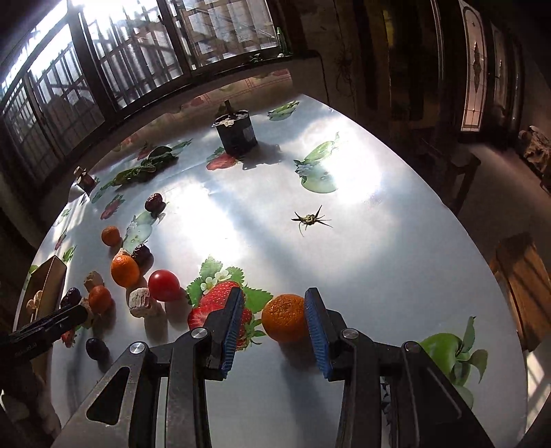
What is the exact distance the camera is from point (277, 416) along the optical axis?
3.91 inches

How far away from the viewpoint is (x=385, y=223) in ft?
0.519

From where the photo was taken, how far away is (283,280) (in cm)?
16.4

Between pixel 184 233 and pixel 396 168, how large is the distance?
23.2cm

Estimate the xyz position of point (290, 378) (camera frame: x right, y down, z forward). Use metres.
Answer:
(0.012, 0.091, 0.115)

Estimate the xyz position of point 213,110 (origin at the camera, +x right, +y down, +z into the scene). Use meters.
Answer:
(-0.165, -0.356, 0.499)

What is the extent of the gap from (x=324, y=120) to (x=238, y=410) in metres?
0.358

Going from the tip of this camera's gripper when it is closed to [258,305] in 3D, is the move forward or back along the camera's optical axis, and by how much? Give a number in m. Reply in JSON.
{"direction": "forward", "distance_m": 0.026}

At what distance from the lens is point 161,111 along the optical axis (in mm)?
962

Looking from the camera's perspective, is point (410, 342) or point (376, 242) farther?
point (376, 242)

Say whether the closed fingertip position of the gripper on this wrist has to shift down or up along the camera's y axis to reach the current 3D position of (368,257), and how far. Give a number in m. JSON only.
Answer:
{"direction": "up", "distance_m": 0.021}

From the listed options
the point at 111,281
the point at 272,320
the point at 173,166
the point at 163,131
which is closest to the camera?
the point at 272,320

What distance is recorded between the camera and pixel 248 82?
45.3 centimetres

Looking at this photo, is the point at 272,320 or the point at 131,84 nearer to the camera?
the point at 272,320

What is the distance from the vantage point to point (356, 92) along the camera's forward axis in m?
1.038

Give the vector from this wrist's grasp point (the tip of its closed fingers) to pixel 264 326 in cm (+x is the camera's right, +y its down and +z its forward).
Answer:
(-0.6, 2.1, -0.1)

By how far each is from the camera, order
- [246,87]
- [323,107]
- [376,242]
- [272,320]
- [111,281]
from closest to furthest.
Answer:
[272,320], [376,242], [111,281], [323,107], [246,87]

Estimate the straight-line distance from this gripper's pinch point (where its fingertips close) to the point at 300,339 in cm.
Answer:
3.7

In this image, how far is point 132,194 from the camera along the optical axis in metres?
0.349

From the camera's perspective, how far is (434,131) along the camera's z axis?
801mm

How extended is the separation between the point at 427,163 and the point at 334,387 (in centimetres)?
133.4

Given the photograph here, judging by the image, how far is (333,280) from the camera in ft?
0.501

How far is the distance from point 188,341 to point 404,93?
130.5cm

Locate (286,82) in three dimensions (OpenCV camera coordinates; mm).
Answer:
(38, -422, 459)

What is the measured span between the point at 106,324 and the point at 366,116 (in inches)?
59.81

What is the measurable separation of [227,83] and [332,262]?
1.209 meters

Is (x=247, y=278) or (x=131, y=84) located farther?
(x=131, y=84)
